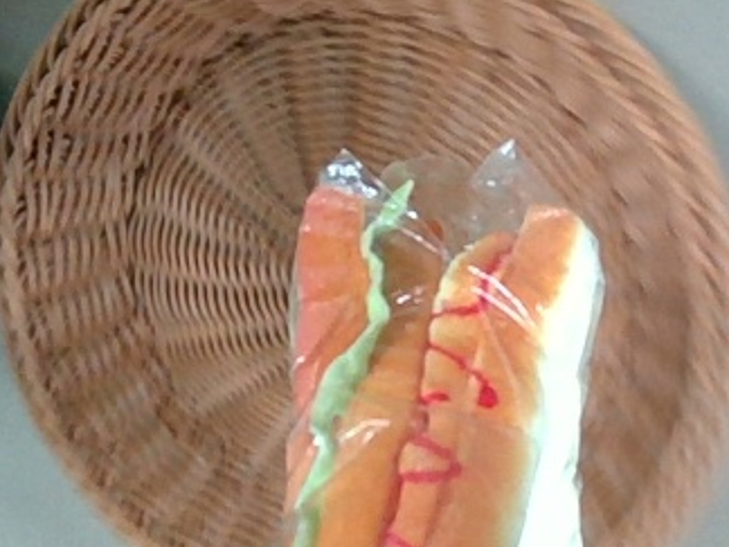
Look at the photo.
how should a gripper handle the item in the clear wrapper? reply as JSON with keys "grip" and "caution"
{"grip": "close gently around the sides with light force", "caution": "it looks soft, so avoid squeezing hard or snagging the plastic"}
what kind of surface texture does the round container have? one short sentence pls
It has a woven texture, with strands running in rings around the center.
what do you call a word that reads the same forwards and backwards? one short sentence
A word that reads the same in both directions is called a palindrome.
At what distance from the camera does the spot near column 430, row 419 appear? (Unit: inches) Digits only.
4.7
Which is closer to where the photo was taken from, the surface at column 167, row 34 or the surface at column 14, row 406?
surface at column 167, row 34
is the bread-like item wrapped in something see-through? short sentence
Yes, it's wrapped in clear, shiny plastic.
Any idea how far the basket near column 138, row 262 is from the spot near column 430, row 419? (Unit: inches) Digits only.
11.9
